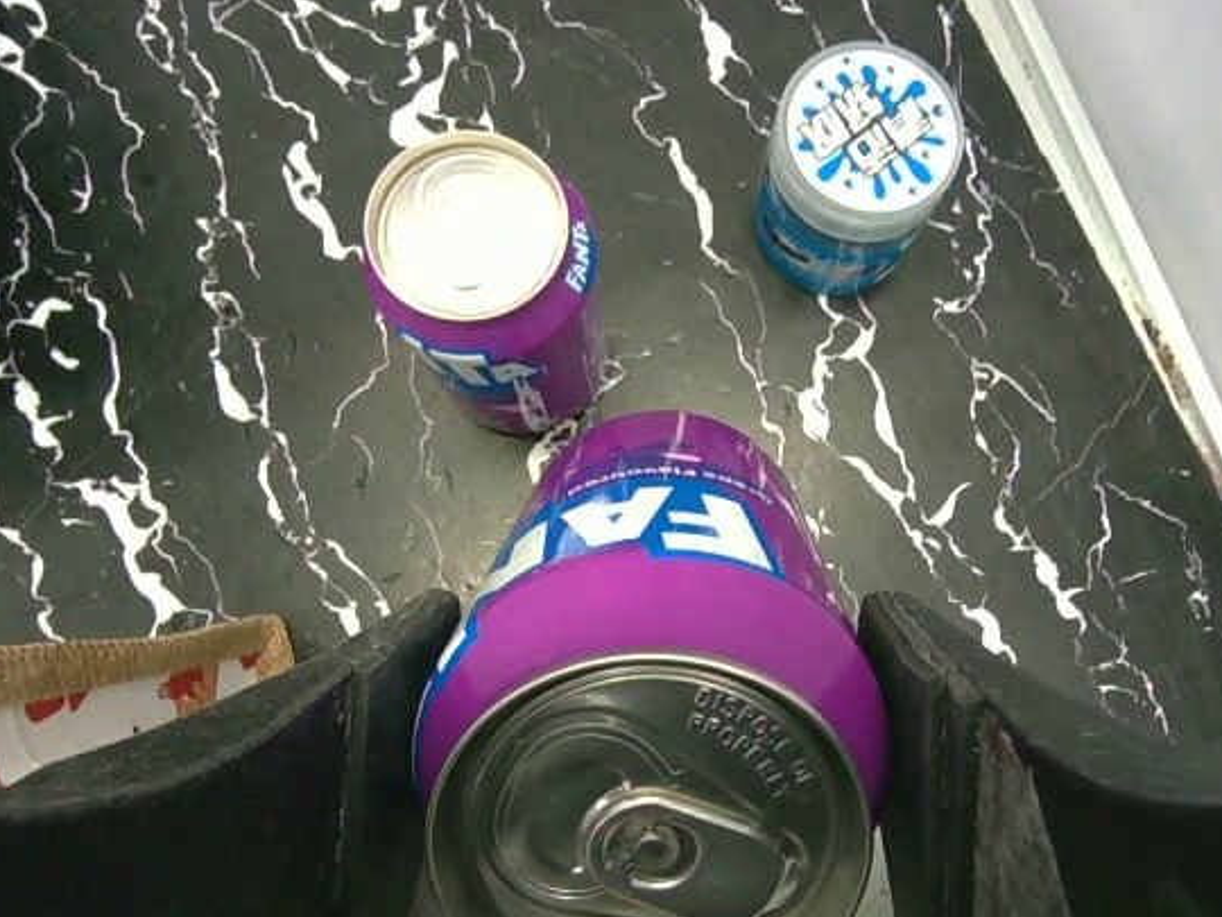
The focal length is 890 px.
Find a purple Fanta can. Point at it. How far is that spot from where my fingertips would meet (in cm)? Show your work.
Where the fingertips would meet: pixel (666, 609), depth ≈ 14.9 cm
Purple Fanta can: pixel (655, 727), depth ≈ 10.2 cm
Ahead = object depth - fingertip depth = 10.2 - 14.9 = -4.7 cm
Right of the fingertips ≈ 0.1 cm
Down from the fingertips ≈ 0.8 cm
Straight-line distance = sqrt(ahead^2 + right^2 + down^2) = sqrt((-4.7)^2 + 0.1^2 + 0.8^2) = 4.8 cm
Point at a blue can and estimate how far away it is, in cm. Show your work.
Location: (865, 148)
Edges: (827, 293), (893, 46)
Apparent size = sqrt((893 - 827)^2 + (293 - 46)^2) = 256 px
Physical size ≈ 8.9 cm
Depth = focal length * physical size / apparent size = 890 * 8.9 / 256 = 30.9 cm
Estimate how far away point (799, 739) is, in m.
0.103
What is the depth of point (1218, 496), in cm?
36.0
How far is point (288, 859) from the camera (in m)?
0.079
